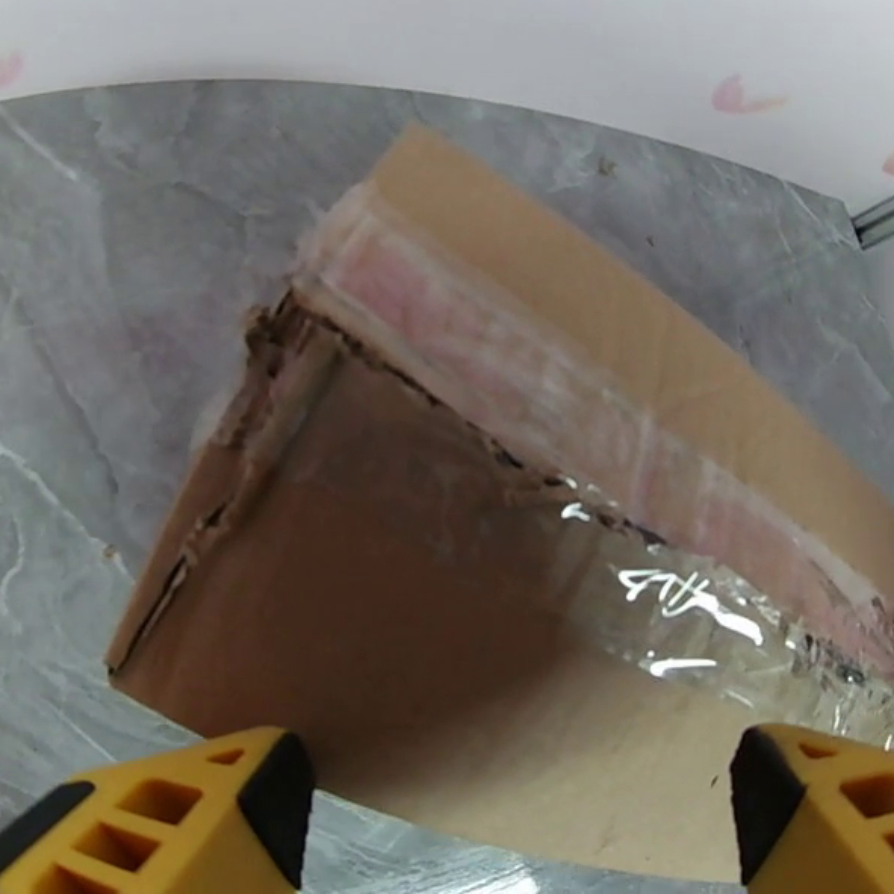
Determine if the end effector, advanced 27 mm along its pointing direction, would still be short of the brown cardboard box at pixel 451,704. True or false? -> False
quick check: the brown cardboard box at pixel 451,704 left or right of the tool tip -> Left
